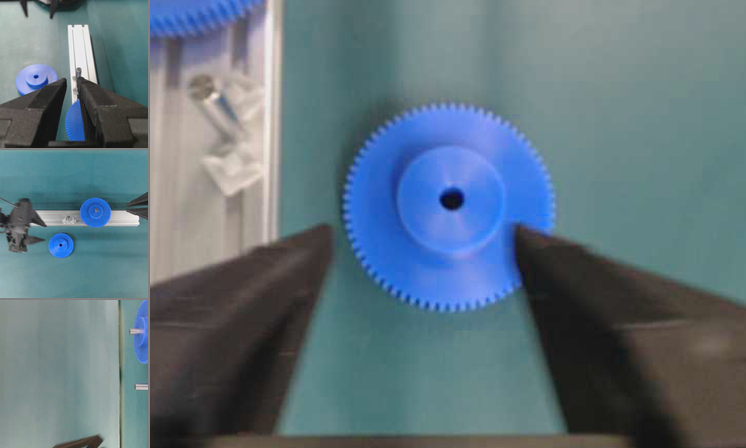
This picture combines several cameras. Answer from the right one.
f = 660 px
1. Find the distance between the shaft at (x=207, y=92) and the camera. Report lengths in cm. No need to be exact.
Approximately 26 centimetres
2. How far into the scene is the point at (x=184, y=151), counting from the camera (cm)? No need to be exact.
Approximately 32 centimetres
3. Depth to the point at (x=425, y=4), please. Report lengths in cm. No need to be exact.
Approximately 36 centimetres
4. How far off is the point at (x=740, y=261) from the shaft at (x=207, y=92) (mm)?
Approximately 260 millimetres
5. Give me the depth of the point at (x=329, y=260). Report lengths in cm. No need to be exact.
Approximately 17 centimetres
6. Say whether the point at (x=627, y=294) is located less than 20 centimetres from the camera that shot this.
Yes
